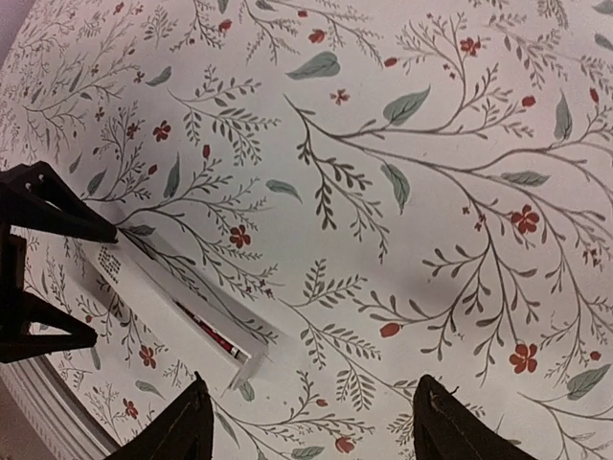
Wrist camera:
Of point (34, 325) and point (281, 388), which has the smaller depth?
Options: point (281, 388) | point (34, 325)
point (281, 388)
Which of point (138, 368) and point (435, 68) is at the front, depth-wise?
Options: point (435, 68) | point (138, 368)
point (435, 68)
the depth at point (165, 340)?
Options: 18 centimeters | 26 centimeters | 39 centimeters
18 centimeters
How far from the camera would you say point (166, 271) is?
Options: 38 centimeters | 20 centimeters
20 centimeters
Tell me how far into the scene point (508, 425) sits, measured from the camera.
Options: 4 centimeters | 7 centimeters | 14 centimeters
14 centimeters
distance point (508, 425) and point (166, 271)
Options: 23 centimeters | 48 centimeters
23 centimeters
